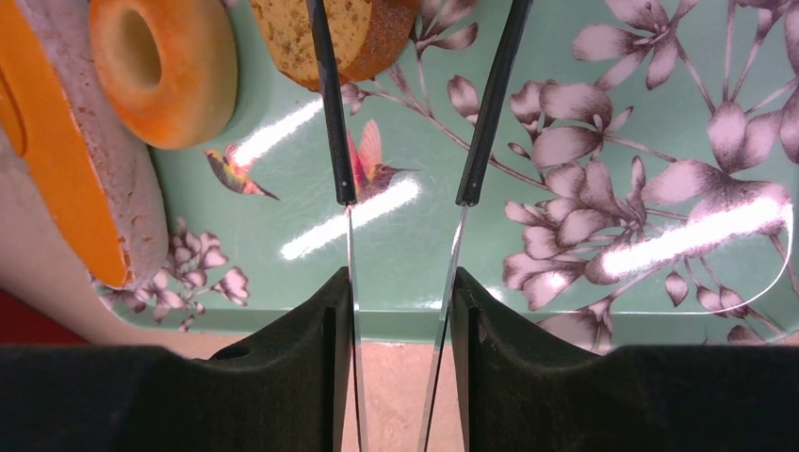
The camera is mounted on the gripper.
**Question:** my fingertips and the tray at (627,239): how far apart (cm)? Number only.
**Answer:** 11.8

